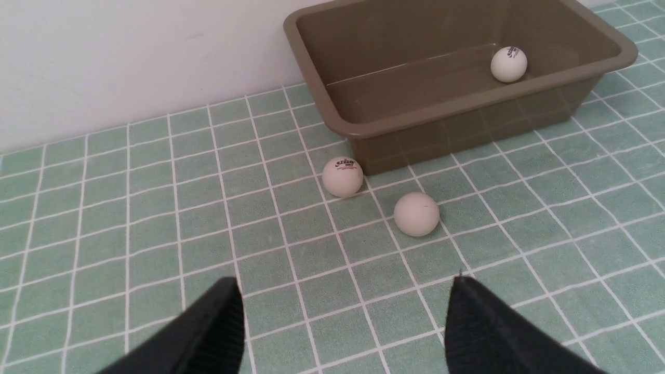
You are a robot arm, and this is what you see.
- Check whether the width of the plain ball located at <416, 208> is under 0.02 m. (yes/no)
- no
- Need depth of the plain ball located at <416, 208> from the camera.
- approximately 0.404 m
